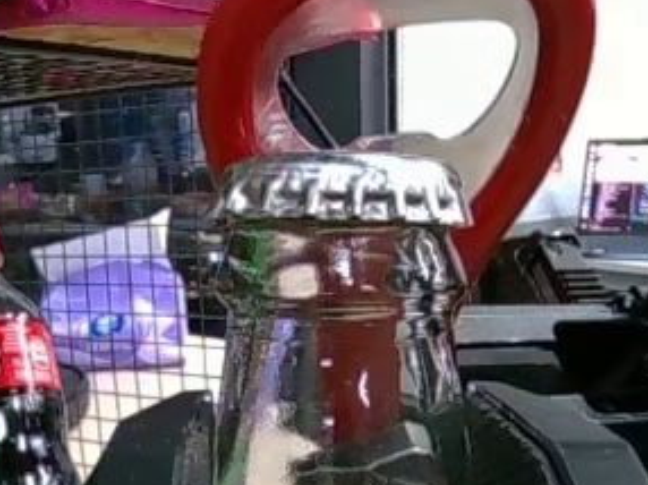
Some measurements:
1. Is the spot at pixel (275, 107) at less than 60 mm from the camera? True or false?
False
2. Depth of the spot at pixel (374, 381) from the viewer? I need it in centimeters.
About 9.2 cm
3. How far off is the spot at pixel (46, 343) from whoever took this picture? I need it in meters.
About 0.399 m
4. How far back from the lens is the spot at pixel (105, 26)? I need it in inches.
About 8.6 in
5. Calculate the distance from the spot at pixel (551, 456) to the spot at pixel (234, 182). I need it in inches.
About 1.6 in
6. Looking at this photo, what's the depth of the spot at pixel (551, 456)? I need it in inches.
About 3.1 in
